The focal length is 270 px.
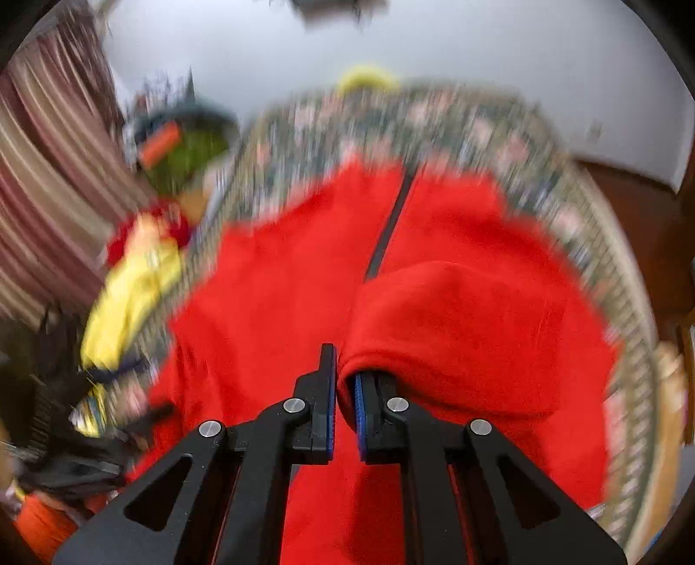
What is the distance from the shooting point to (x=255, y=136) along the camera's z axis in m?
0.54

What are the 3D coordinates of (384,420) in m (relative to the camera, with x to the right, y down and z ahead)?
(0.014, 0.040, 0.073)

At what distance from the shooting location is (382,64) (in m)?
0.94

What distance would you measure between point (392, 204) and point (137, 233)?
669 mm

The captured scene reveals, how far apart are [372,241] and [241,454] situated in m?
0.23

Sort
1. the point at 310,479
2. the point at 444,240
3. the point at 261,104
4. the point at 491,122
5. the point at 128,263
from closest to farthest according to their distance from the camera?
the point at 310,479
the point at 444,240
the point at 491,122
the point at 128,263
the point at 261,104

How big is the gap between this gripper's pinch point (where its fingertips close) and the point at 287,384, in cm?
11.3

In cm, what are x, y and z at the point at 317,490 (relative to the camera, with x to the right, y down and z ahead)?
(-1.6, 14.9, 15.6)

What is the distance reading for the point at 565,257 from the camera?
0.750 feet

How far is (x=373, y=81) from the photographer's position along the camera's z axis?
3.394 feet

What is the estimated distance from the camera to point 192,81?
113.5cm

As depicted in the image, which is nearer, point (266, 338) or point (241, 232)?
point (266, 338)

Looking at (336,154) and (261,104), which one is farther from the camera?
(261,104)

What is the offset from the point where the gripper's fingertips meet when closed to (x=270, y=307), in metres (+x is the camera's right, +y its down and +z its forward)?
(-0.073, -0.016, 0.147)

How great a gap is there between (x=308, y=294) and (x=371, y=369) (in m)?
0.17

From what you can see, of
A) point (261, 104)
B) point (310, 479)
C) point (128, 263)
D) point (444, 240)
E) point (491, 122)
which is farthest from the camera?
point (261, 104)

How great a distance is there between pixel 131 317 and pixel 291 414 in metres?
0.46

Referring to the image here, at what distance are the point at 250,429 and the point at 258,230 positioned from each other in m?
0.35

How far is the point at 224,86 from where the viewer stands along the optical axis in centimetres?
117.5

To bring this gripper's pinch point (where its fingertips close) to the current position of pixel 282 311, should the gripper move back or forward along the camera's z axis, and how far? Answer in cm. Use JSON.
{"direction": "forward", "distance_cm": 13.6}

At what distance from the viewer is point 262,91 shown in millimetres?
1194

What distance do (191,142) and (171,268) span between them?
1.27m

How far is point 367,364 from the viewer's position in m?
0.10

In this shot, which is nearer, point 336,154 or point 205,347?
point 205,347

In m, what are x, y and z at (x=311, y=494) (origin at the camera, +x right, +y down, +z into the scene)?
(-0.021, 0.153, 0.154)

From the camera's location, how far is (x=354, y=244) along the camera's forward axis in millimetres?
264

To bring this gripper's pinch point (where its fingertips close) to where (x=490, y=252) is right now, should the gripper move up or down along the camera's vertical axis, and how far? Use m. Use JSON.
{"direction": "up", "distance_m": 0.069}
